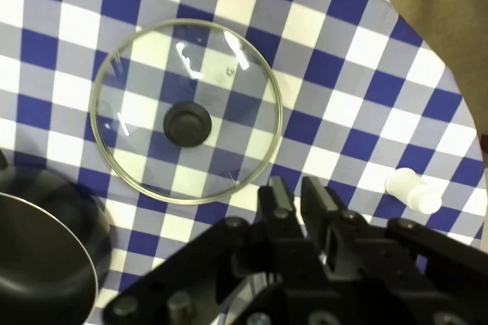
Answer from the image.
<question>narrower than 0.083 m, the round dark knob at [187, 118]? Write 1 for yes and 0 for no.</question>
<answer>1</answer>
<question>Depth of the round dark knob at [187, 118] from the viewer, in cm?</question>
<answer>around 39 cm</answer>
